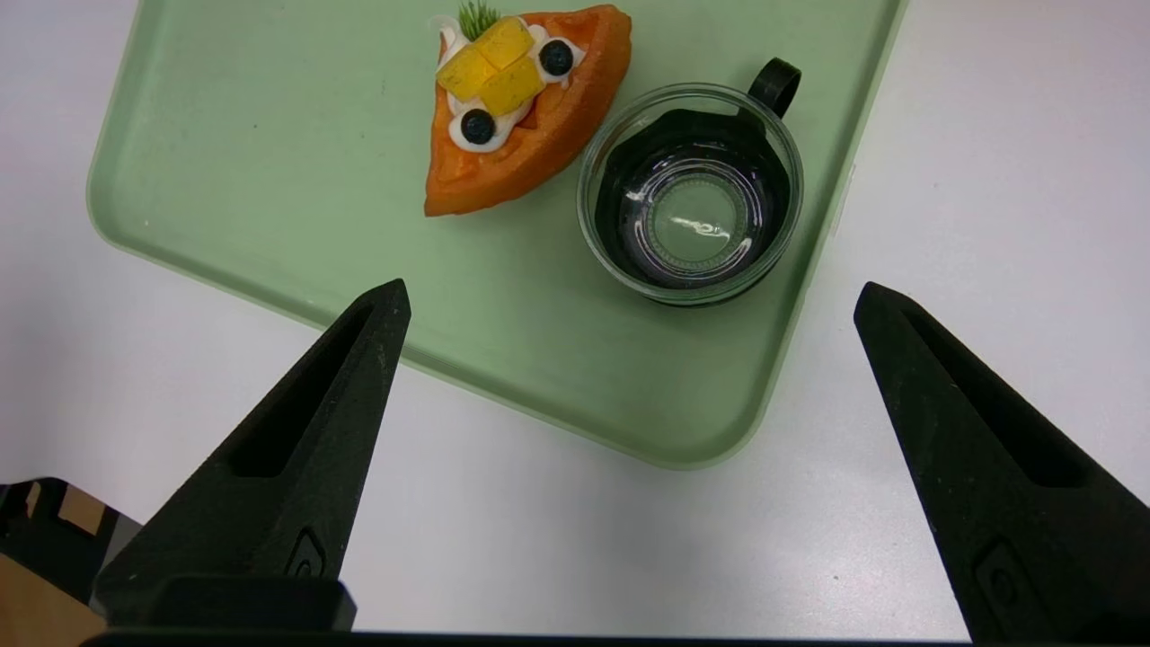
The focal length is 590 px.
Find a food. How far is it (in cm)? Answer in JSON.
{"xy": [528, 77], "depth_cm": 21.8}
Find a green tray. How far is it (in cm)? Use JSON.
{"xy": [261, 160], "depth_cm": 30.9}
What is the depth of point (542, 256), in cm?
26.6
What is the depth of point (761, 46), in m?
0.245
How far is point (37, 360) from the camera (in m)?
0.347
